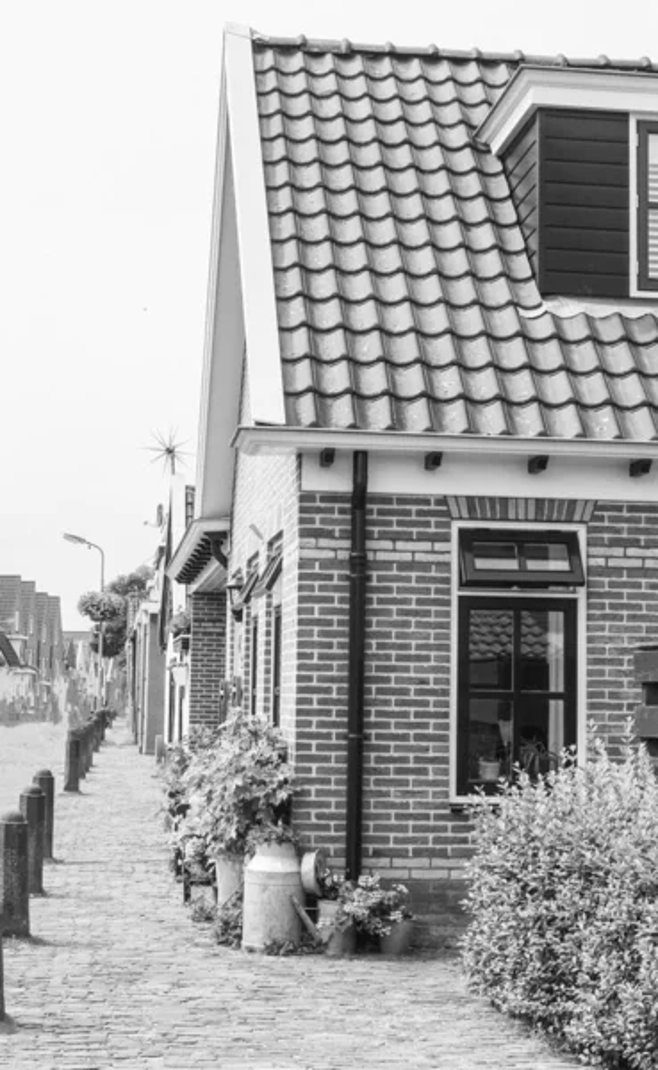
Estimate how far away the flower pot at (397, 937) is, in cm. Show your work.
Edge pixels: (397, 920), (397, 956)
Actual size ~ 22.5 cm
Size in the image = 956 - 920 = 36 px
Focal length ~ 1600 px
Distance = focal length * actual size / size in the image = 1600 * 22.5 / 36 = 1000.0 cm
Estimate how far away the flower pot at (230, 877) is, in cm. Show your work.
Edge pixels: (227, 854), (229, 905)
Actual size ~ 35.8 cm
Size in the image = sqrt((229 - 227)**2 + (905 - 854)**2) = 51 px
Distance = focal length * actual size / size in the image = 1600 * 35.8 / 51 = 1123.1 cm
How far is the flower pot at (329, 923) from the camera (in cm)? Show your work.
Edge pixels: (328, 899), (325, 942)
Actual size ~ 26.8 cm
Size in the image = sqrt((328 - 325)**2 + (942 - 899)**2) = 43 px
Distance = focal length * actual size / size in the image = 1600 * 26.8 / 43 = 997.2 cm
